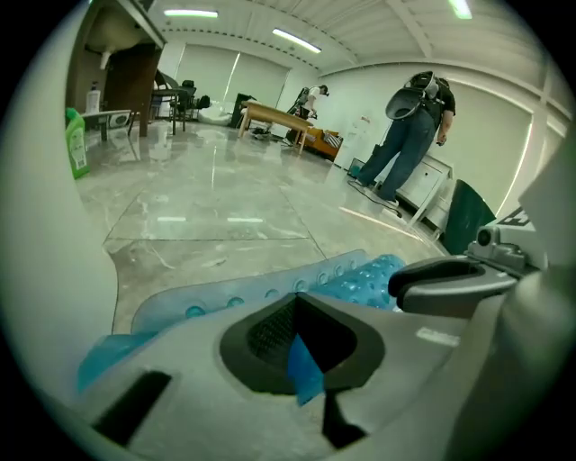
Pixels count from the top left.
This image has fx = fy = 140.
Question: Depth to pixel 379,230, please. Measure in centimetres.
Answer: Estimated at 52.2cm.

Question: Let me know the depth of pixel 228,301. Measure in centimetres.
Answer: Roughly 14.2cm.

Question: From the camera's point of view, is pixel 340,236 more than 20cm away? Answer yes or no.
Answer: yes

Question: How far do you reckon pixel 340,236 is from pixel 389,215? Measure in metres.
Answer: ~0.667m

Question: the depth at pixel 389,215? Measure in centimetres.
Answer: 79.8cm, roughly.

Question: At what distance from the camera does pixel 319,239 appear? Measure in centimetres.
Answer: Close to 31.6cm.

